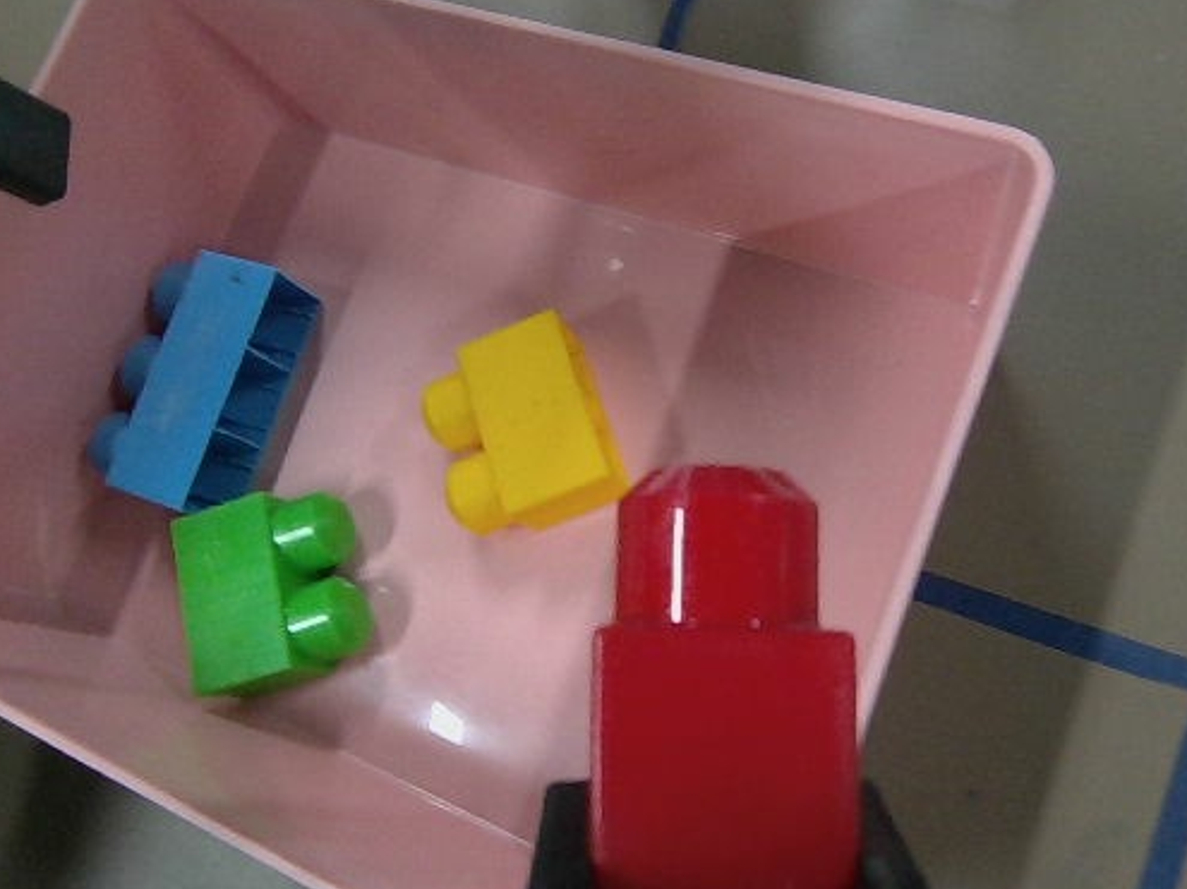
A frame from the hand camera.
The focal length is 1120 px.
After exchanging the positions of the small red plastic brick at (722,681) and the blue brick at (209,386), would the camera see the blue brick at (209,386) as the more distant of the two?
no
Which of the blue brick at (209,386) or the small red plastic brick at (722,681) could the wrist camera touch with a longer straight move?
the blue brick
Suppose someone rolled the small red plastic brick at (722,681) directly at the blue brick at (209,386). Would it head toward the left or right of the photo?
left
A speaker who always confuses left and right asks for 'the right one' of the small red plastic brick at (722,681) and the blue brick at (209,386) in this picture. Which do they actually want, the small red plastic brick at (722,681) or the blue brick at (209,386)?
the blue brick
